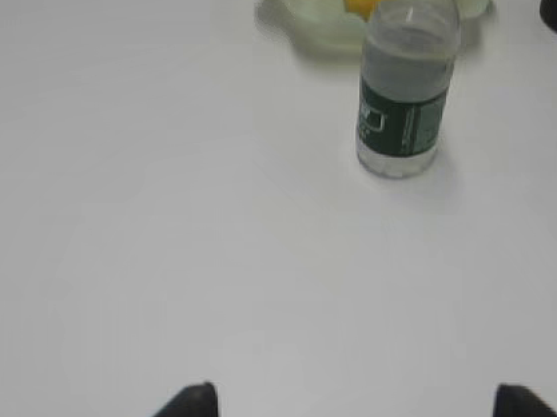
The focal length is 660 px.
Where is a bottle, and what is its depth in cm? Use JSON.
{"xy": [410, 48], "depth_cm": 38.3}
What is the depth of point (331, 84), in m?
0.525
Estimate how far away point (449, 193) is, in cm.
46.3
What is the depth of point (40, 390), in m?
0.371
